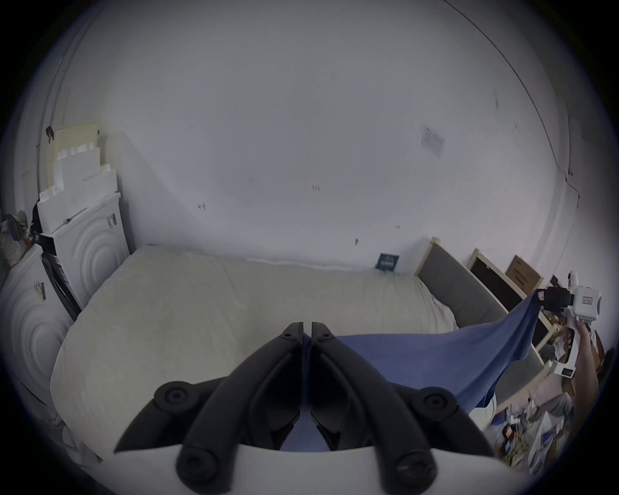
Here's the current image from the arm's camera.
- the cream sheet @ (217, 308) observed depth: 673 mm
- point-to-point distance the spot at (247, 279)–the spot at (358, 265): 760 mm
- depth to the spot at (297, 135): 819 mm
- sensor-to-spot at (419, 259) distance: 1275 mm
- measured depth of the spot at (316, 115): 776 mm
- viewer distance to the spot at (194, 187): 860 mm
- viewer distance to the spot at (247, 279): 881 mm
